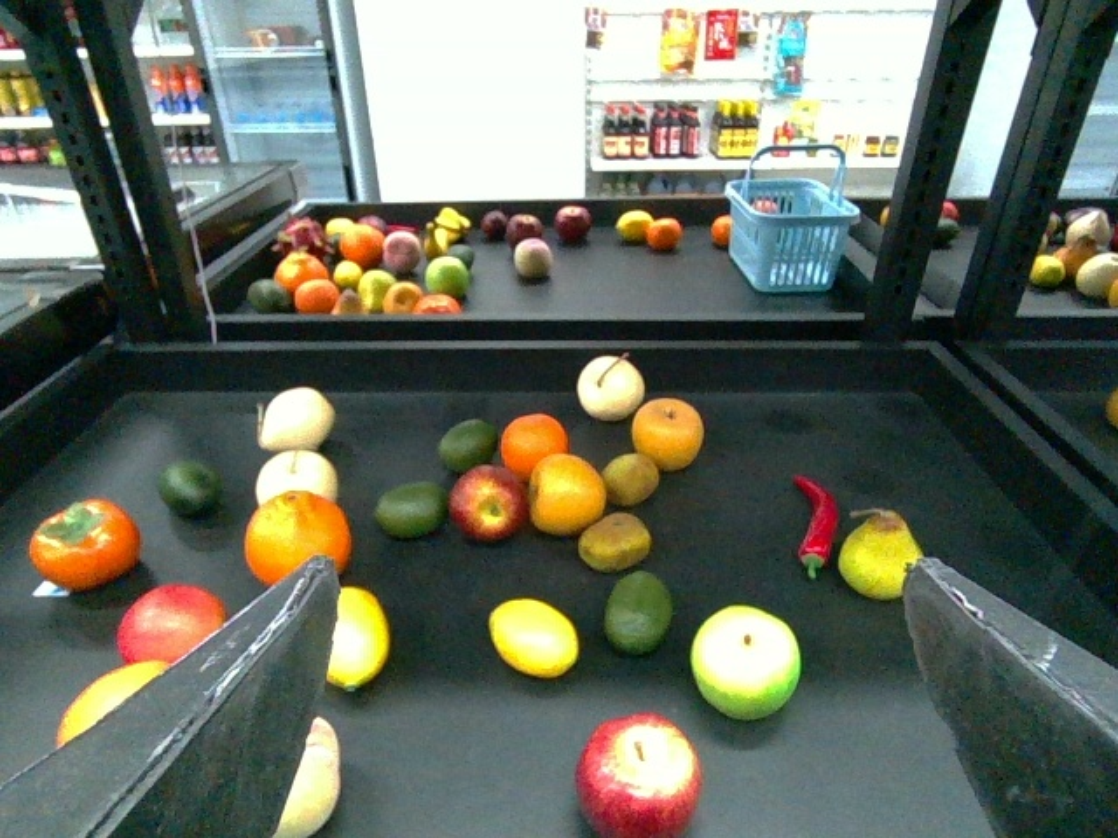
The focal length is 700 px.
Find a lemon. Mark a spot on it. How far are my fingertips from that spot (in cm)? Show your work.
Where the fingertips would meet: pixel (613, 583), depth ≈ 10.0 cm
Lemon: pixel (535, 639), depth ≈ 56.3 cm
Forward = object depth − fingertip depth = 56.3 − 10.0 = 46.3 cm
Right of the fingertips ≈ -2.7 cm
Down from the fingertips ≈ 15.0 cm
Straight-line distance = √(forward² + right² + down²) = √(46.3² + (-2.7)² + 15.0²) = 48.7 cm
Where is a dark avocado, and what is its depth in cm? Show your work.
Location: (640, 610)
Edge pixels: (624, 654), (651, 573)
Span in the image = √((651 − 624)² + (654 − 573)²) = 85 px
True span ≈ 7.5 cm
Distance = focal length × true span ÷ span in the image = 700 × 7.5 ÷ 85 = 61.8 cm
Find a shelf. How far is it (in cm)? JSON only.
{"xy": [752, 435], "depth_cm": 88.7}
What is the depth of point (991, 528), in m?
0.729
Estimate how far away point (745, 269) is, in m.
1.381
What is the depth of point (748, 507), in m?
0.766
